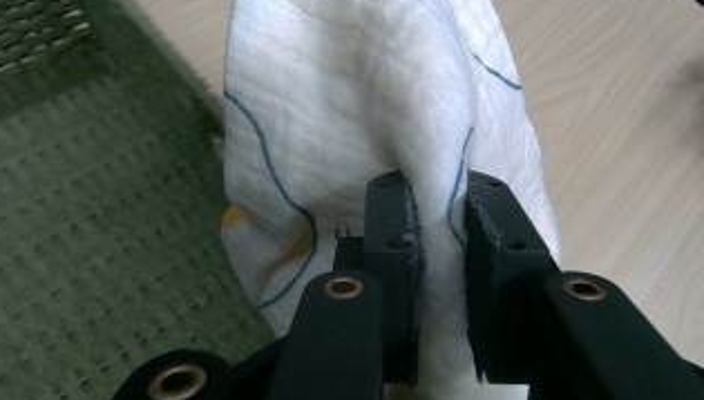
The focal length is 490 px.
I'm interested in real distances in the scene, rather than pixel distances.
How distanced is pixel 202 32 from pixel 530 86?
0.850 ft

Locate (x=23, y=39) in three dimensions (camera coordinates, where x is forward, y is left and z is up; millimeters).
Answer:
(302, 196, 97)

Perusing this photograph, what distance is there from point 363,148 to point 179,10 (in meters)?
0.30

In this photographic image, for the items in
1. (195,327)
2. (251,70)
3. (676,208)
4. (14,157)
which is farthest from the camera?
(676,208)

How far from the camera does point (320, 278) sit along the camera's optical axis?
7.5 cm

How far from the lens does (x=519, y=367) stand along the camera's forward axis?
8.0cm

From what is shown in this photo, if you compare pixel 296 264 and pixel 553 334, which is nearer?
pixel 553 334

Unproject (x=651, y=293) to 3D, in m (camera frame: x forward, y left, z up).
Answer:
(0.325, -0.210, -0.066)

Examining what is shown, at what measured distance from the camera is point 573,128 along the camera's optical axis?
376 mm

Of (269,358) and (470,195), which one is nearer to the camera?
(269,358)

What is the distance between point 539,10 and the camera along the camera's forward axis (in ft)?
1.41

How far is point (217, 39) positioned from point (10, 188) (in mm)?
160

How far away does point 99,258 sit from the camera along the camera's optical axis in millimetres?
276

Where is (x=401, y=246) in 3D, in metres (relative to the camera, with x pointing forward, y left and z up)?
(0.080, -0.008, -0.008)

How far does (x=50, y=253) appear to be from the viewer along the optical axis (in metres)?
0.27

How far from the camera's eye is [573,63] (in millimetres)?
407

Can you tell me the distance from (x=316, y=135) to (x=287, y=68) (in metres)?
0.02

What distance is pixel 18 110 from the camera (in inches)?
12.00

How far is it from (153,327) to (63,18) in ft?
0.65

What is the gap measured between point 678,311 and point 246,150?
335mm

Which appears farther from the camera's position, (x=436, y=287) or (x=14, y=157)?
(x=14, y=157)

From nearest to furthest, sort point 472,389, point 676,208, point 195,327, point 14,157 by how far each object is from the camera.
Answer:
1. point 472,389
2. point 195,327
3. point 14,157
4. point 676,208

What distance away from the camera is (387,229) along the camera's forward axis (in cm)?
8.4
